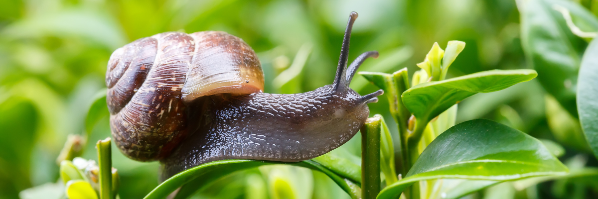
the brown shell at column 171, row 86 long side (m): 0.02
camera range to the brown shell at column 171, row 86 (m): 0.06
